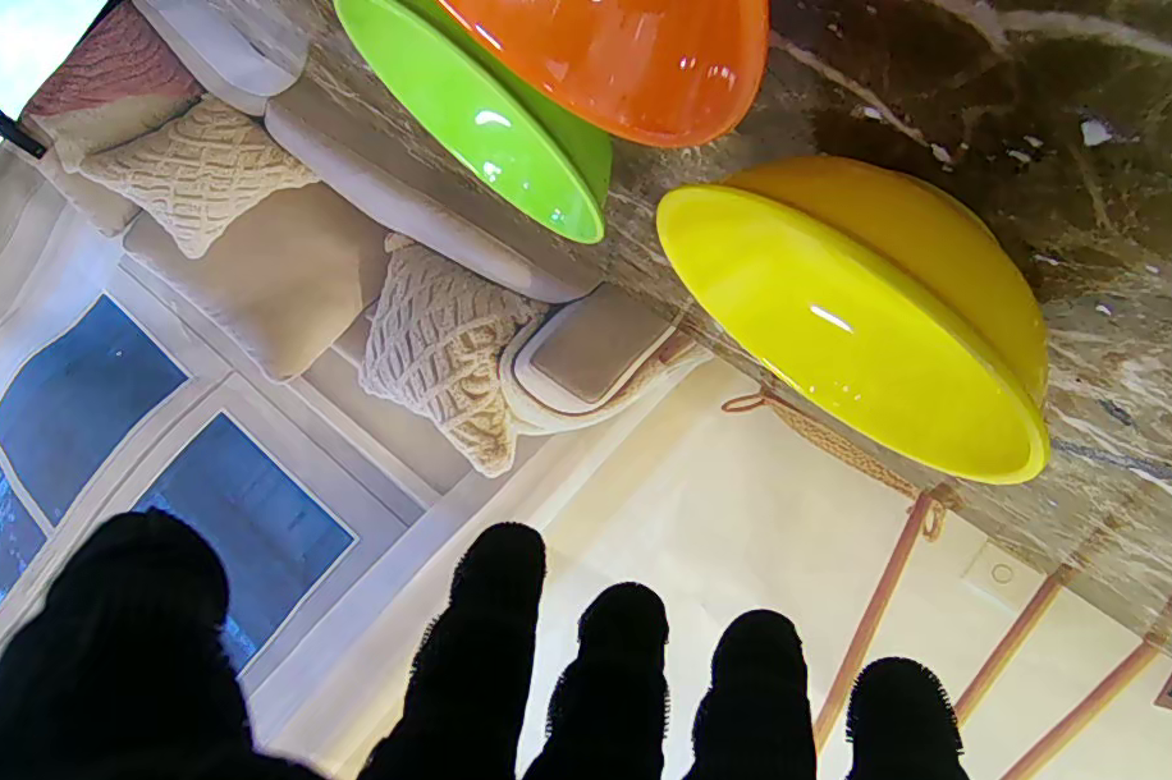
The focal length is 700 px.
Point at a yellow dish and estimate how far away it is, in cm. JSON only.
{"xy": [824, 308], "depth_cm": 27.0}
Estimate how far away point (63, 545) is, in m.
0.681
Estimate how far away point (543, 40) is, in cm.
19.0
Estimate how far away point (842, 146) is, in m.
0.223
